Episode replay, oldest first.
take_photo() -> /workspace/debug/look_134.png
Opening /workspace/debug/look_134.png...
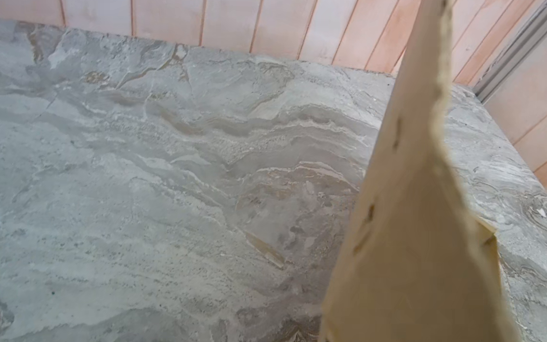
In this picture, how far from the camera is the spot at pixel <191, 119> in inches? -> 14.9 inches
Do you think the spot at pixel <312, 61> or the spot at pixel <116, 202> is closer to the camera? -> the spot at pixel <116, 202>
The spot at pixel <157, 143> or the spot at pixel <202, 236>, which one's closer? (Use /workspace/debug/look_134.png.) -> the spot at pixel <202, 236>
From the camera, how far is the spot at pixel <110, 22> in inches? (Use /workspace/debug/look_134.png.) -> 16.7 inches
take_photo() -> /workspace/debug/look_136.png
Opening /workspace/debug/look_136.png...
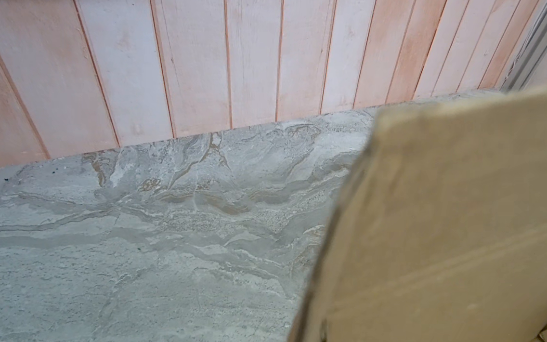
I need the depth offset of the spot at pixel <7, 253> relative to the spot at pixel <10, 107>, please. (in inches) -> -2.3 inches
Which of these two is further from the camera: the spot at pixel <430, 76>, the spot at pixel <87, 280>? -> the spot at pixel <430, 76>
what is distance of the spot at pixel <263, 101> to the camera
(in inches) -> 19.1 inches
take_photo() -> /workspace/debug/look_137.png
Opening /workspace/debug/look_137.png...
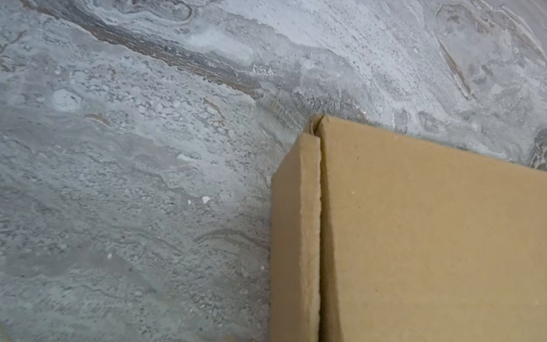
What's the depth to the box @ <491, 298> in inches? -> 5.0 inches
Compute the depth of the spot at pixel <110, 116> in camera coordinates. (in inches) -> 6.5 inches
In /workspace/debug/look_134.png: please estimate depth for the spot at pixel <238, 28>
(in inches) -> 18.6 inches
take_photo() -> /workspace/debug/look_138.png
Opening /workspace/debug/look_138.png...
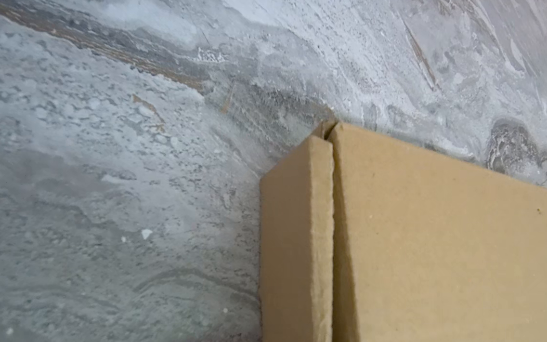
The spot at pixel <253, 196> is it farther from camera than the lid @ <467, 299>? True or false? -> true
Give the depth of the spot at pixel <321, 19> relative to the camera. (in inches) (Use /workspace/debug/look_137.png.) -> 9.1 inches
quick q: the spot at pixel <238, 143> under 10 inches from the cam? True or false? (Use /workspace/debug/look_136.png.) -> false
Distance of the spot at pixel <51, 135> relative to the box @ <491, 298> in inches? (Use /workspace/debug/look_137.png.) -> 8.0 inches
